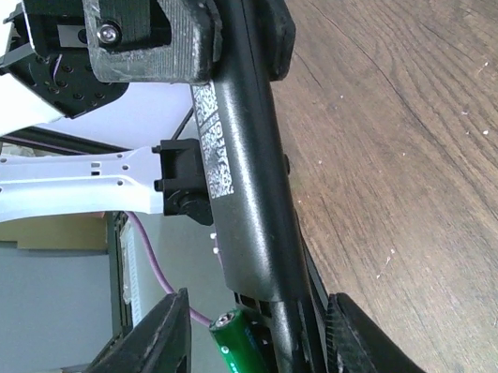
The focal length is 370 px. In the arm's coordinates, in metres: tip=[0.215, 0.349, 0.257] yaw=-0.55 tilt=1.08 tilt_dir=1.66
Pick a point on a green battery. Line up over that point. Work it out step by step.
Green battery: at (230, 330)
Going straight down, the gripper lands at: (273, 314)
Gap right in the image ≈ -0.008 m
Gap up in the image ≈ -0.005 m
Image right, in the arm's axes = (cos(yaw), sin(yaw)) = (cos(-0.55), sin(-0.55)) = (0.853, -0.523)
Image up, in the arm's axes = (-sin(yaw), cos(yaw)) = (0.523, 0.853)
Move = gap right * image right + gap up * image up = -0.008 * (0.853, -0.523) + (-0.005) * (0.523, 0.853) = (-0.009, 0.000) m
New position = tip + move = (0.215, 0.349) + (-0.009, 0.000) = (0.206, 0.349) m
Length of the move = sqrt((-0.009)^2 + 0.000^2) = 0.009 m
Lined up before moving (within 0.02 m)? 0.009 < 0.02, so yes
